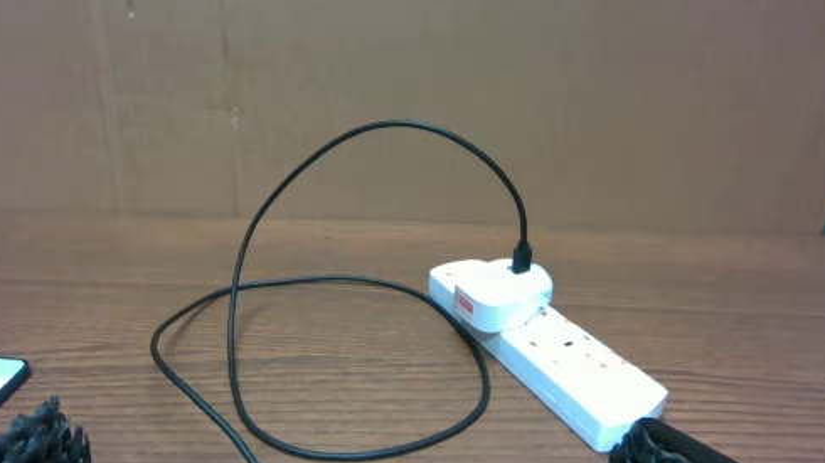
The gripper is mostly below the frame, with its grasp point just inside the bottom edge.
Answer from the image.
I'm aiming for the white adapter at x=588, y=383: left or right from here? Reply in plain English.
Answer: To center on the white adapter at x=588, y=383, the arm must translate right.
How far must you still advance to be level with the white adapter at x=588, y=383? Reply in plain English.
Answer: The forward distance from the fingertips along the gripper's axis to the white adapter at x=588, y=383 is 20.8 centimetres.
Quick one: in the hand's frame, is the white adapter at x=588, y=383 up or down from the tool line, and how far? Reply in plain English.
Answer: In gripper coordinates, the vertical correction needed to align with the white adapter at x=588, y=383 is 15.4 centimetres down.
